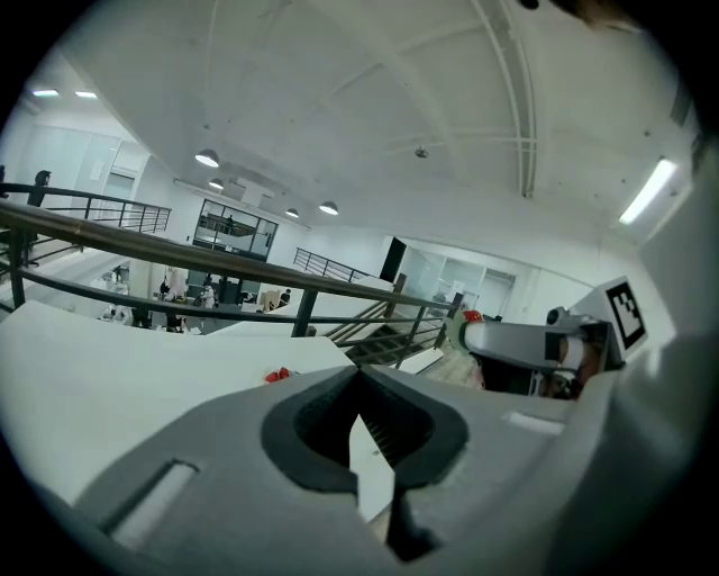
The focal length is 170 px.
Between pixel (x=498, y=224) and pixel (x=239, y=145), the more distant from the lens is pixel (x=239, y=145).
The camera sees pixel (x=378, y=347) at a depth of 3.36 m.
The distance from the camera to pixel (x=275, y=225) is 6.14 m.
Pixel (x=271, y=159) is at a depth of 3.82 m.
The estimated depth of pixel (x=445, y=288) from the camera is 5.08 m.
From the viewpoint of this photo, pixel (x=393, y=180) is 3.98 m away.
